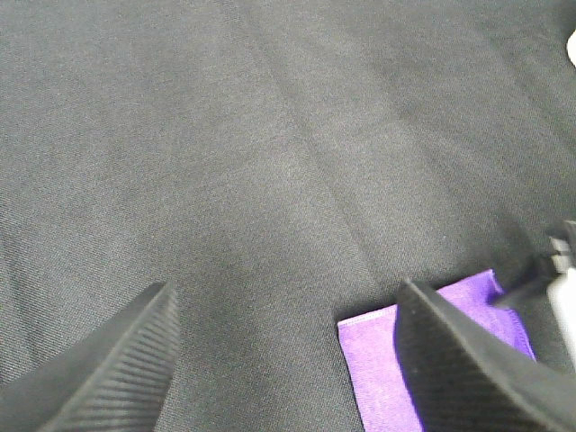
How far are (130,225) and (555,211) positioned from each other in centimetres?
40.8

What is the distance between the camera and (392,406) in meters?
0.348

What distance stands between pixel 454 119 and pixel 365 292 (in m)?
0.208

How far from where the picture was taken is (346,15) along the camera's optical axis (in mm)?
504

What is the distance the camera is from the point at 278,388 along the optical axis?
368mm

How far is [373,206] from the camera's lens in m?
0.431

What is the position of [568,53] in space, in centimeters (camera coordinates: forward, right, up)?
(51.0, 32.1, 16.3)

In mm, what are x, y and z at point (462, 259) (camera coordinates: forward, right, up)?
(416, 164, -59)

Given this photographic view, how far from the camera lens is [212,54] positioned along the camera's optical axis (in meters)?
0.470

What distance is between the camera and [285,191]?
0.424 metres

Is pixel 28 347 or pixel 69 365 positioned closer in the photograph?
pixel 69 365

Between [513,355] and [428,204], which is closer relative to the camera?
[513,355]

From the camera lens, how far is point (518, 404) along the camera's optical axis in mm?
65

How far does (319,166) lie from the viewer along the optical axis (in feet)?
1.430

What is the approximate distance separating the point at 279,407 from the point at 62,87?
0.360 meters

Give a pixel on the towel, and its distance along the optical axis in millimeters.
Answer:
(374, 362), 360 millimeters

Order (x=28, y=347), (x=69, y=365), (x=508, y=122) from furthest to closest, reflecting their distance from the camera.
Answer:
1. (x=508, y=122)
2. (x=28, y=347)
3. (x=69, y=365)

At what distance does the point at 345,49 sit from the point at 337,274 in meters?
0.247
